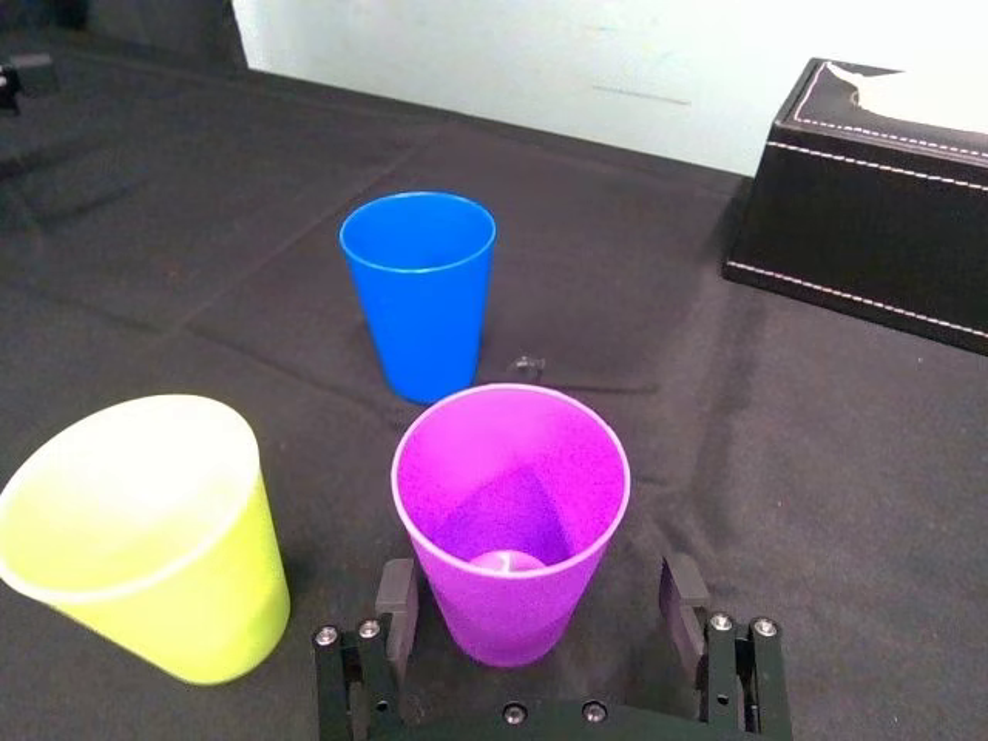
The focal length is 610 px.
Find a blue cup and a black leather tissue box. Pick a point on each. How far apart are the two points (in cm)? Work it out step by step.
Blue cup: at (419, 292), depth ≈ 23.7 cm
Black leather tissue box: at (880, 203), depth ≈ 30.3 cm
Offset in the image plane ≈ 23.0 cm
Depth offset = 30.3 - 23.7 = 6.6 cm
Distance = √(offset in the image plane² + depth offset²) = √(23.0² + 6.6²) = 23.9 cm
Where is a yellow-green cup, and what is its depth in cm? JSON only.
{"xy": [147, 533], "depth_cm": 19.9}
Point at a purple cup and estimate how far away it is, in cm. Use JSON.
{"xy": [510, 517], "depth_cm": 22.1}
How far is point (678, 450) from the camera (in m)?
0.275
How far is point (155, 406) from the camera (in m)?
0.178
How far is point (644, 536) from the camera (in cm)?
24.2
